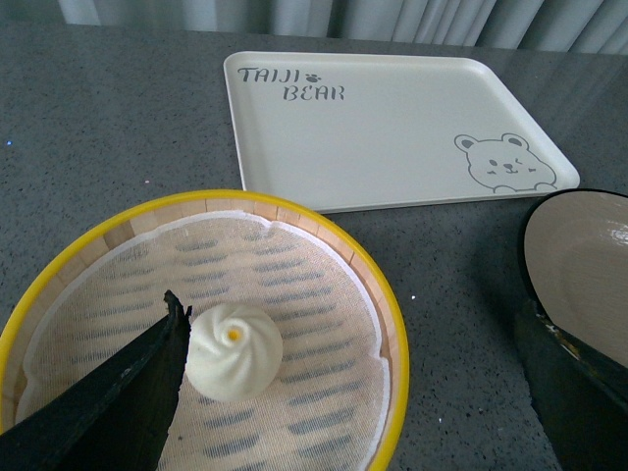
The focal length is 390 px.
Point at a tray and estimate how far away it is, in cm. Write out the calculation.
Pixel: (339, 131)
Opposite edges: (235, 130), (549, 138)
Apparent span = √((549 − 235)² + (138 − 130)²) = 314 px
Physical span ≈ 38.0 cm
Distance from the camera = focal length × physical span / apparent span = 390 × 38.0 / 314 = 47.2 cm
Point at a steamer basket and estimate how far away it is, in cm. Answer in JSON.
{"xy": [140, 221], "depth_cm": 26.0}
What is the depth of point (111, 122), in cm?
40.2
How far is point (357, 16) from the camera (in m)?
0.579
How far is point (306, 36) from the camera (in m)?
0.586
